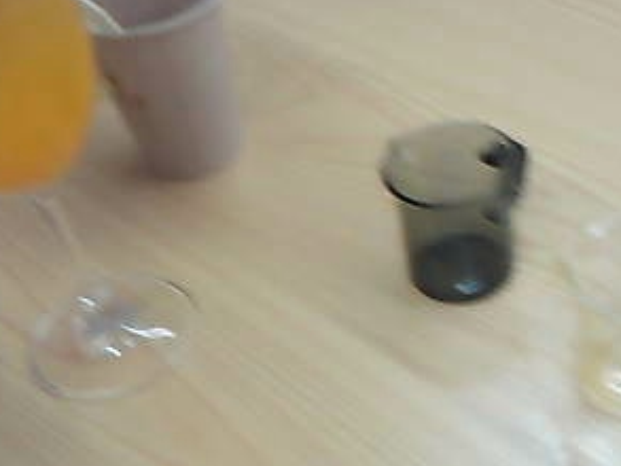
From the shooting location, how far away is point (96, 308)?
0.47 meters

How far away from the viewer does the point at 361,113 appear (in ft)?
1.80

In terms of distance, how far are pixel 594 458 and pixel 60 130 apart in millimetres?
225

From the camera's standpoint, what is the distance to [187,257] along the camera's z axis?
1.591 feet

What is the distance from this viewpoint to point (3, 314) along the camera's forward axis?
47.8 cm

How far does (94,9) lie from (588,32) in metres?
0.28

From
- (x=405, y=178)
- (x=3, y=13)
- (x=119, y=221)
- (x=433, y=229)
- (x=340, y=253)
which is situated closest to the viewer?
(x=3, y=13)

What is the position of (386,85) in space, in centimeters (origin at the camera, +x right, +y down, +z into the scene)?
(4.4, -8.4, 56.4)

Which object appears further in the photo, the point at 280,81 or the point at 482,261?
the point at 280,81

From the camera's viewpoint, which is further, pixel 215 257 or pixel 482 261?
pixel 215 257

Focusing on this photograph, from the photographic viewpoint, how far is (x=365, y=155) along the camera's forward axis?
52.0cm

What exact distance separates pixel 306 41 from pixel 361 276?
0.21m

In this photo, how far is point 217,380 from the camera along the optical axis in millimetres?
421

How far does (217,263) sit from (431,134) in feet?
0.41

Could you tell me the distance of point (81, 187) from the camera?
0.54 metres

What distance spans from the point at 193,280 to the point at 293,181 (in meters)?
0.08

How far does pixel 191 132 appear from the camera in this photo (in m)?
0.51

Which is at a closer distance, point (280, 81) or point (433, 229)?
point (433, 229)

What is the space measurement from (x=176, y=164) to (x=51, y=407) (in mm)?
151

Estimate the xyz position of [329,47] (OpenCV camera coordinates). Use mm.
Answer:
(13, -112, 604)

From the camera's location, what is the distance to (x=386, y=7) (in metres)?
0.63

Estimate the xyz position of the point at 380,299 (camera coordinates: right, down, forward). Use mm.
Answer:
(31, 30, 438)

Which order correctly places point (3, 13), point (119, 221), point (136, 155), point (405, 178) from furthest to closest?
point (136, 155), point (119, 221), point (405, 178), point (3, 13)
